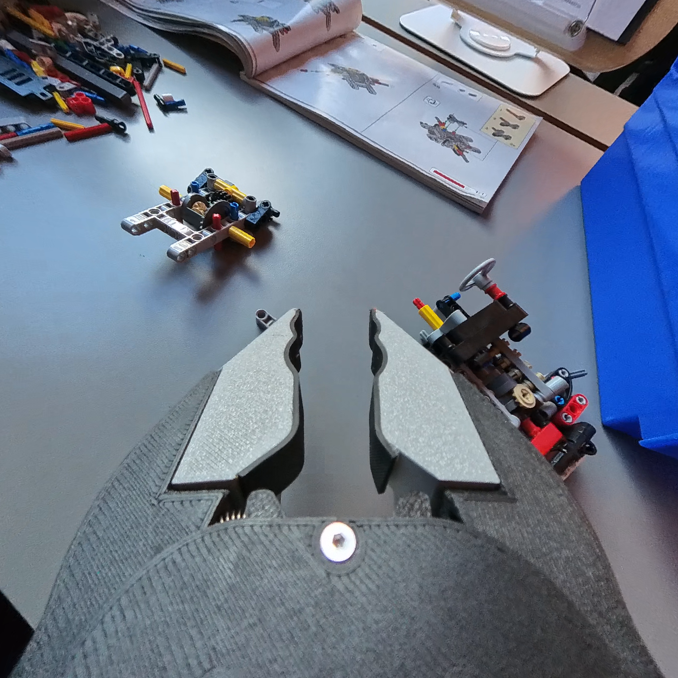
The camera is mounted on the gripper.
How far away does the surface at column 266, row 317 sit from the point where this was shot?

7 in.

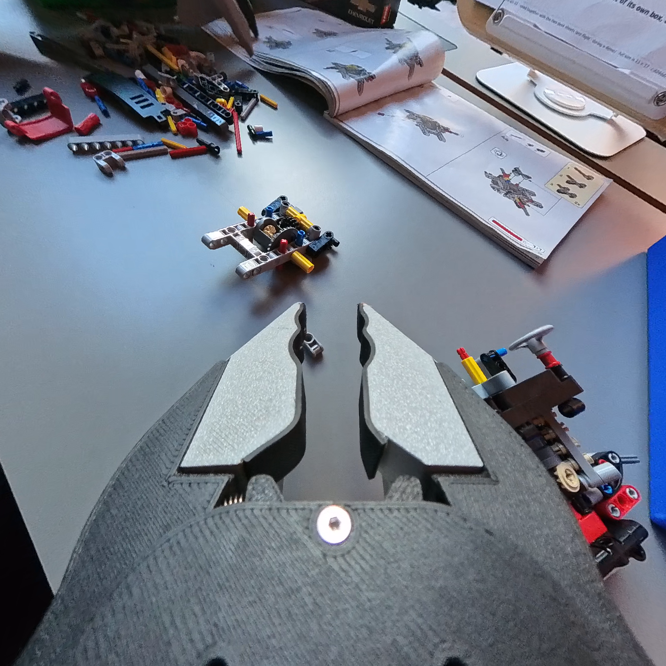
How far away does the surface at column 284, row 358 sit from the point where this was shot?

4 in.

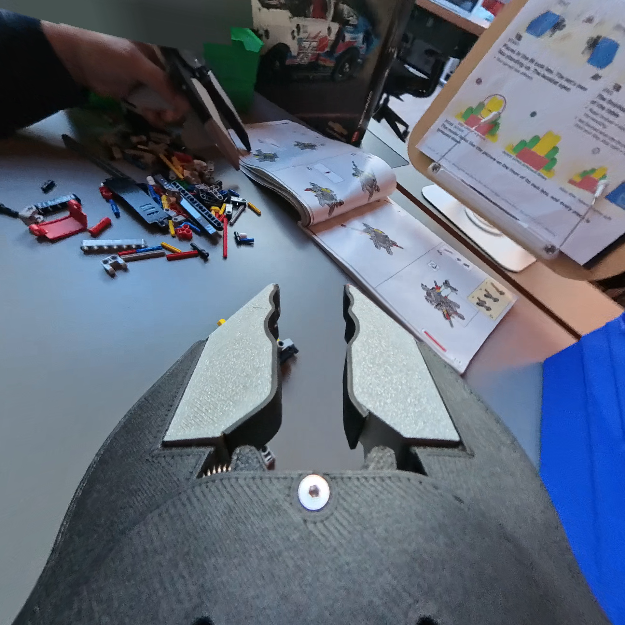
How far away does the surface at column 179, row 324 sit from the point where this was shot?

9 in.

